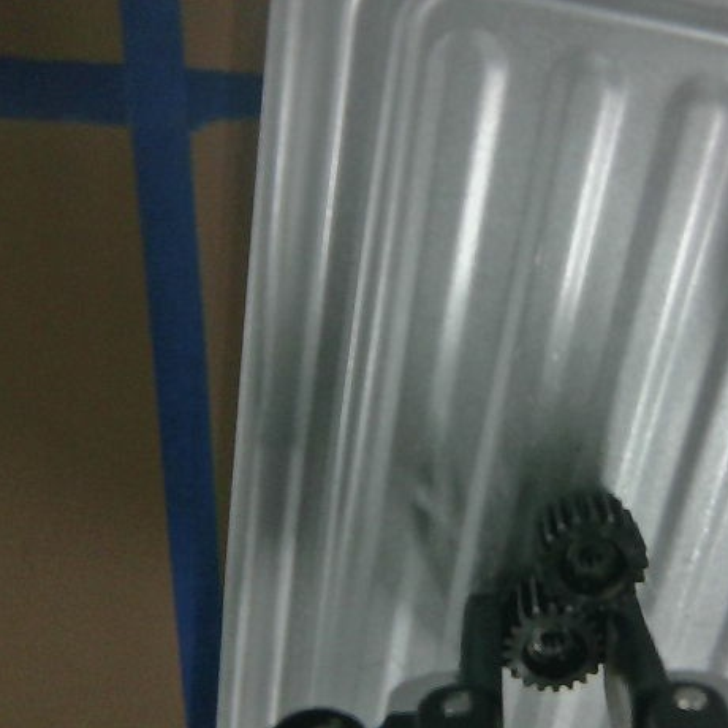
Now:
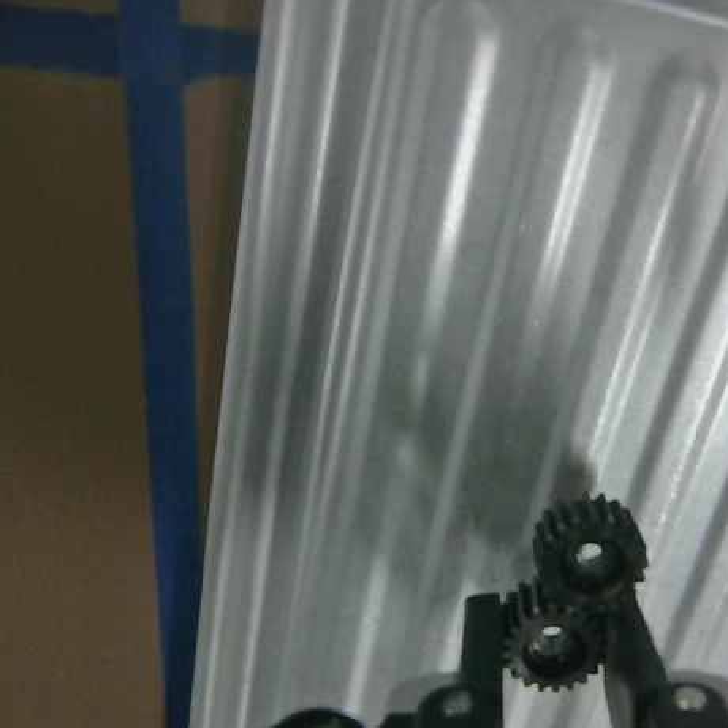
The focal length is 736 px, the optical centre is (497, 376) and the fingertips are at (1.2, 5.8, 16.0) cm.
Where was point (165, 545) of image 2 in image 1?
[185, 595]
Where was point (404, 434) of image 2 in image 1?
[423, 475]
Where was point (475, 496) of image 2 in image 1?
[499, 535]
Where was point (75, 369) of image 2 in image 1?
[88, 421]
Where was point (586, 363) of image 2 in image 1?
[609, 396]
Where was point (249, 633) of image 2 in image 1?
[271, 685]
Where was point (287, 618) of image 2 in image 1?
[310, 667]
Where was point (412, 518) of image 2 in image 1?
[434, 559]
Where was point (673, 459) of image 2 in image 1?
[704, 493]
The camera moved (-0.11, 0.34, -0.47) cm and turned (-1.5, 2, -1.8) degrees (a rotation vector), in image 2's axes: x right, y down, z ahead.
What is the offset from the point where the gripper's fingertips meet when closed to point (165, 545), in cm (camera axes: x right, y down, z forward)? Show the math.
In image 1: (185, 595)
Lens distortion: small
Without the rotation = (185, 595) rotated by (1.5, -2, 1.8) degrees = (150, 567)
Parallax in y = 567 - 545 = 22 px
Pixels from centre = 567 - 376 = 191 px
Depth = (focal length * move down - pixels from centre * move ahead) / parallax = (736 * 0.34 - 191 * (-0.47)) / 22 = (250.24 - (-89.77)) / 22 = 340.01 / 22 = 15.5 cm
Right of the camera = (x - centre x) * depth / focal length = (165 - 497) * 15.5 / 736 = -7.0 cm
Down from the camera = (y - centre y) * depth / focal length = (545 - 376) * 15.5 / 736 = 3.6 cm
Offset = (right, down, depth) - fingertips = (-7.0, 3.6, 15.5) - (1.2, 5.8, 16.0) = (-8.2, -2.2, -0.5) cm
Between the fingers? no
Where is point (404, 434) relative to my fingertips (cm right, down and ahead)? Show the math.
In image 1: (423, 475)
Lens distortion: small
Without the rotation = (423, 475) rotated by (1.5, -2, 1.8) degrees = (394, 453)
Parallax in y = 453 - 434 = 19 px
Pixels from centre = 453 - 376 = 77 px
Depth = (focal length * move down - pixels from centre * move ahead) / parallax = (736 * 0.34 - 77 * (-0.47)) / 19 = (250.24 - (-36.19)) / 19 = 286.43 / 19 = 15.1 cm
Right of the camera = (x - centre x) * depth / focal length = (404 - 497) * 15.1 / 736 = -1.9 cm
Down from the camera = (y - centre y) * depth / focal length = (434 - 376) * 15.1 / 736 = 1.2 cm
Offset = (right, down, depth) - fingertips = (-1.9, 1.2, 15.1) - (1.2, 5.8, 16.0) = (-3.1, -4.6, -0.9) cm
Between the fingers? no
